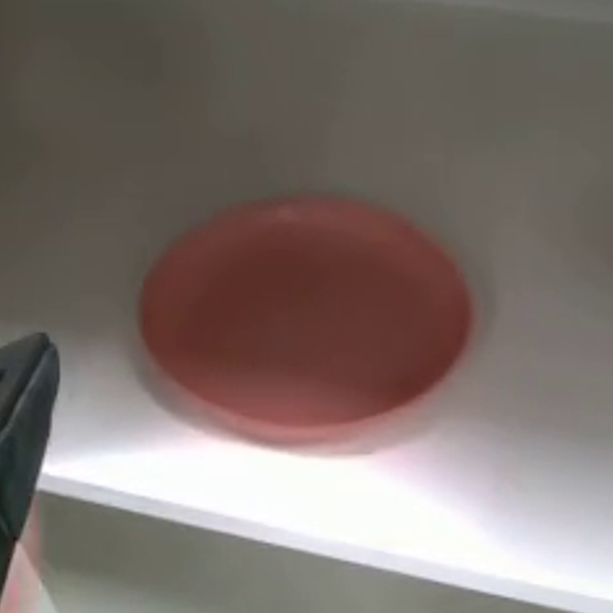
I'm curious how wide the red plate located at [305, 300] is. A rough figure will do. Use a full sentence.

Width-wise, the red plate located at [305, 300] comes in at 15 cm.

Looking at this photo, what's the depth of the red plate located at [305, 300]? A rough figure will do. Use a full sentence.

The red plate located at [305, 300] has a depth from the camera of 42 cm.

